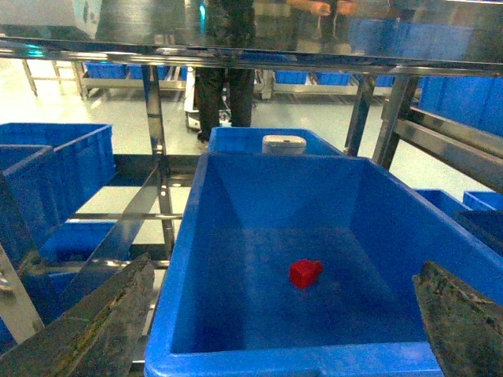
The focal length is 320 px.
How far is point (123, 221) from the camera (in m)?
0.687
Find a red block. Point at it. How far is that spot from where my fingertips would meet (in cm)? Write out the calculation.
Where the fingertips would meet: pixel (283, 268), depth ~ 10.1 cm
Red block: pixel (306, 272), depth ~ 52.4 cm
Ahead = object depth - fingertip depth = 52.4 - 10.1 = 42.3 cm
Right of the fingertips ~ 7.6 cm
Down from the fingertips ~ 10.2 cm
Total distance = sqrt(ahead**2 + right**2 + down**2) = sqrt(42.3**2 + 7.6**2 + 10.2**2) = 44.2 cm
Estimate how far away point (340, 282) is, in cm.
55.5
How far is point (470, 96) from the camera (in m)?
0.877
